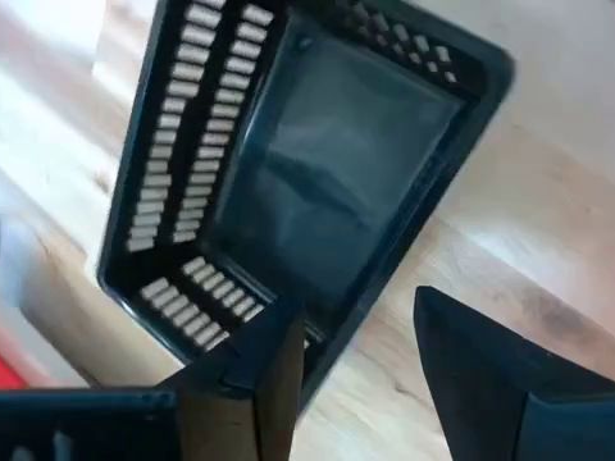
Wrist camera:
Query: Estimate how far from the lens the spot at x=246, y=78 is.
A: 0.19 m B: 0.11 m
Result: A
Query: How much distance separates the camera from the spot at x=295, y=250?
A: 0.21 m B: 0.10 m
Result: A
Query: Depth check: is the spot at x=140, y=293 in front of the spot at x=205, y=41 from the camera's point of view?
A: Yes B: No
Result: B
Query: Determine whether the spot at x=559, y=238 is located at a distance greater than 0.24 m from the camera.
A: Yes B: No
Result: B
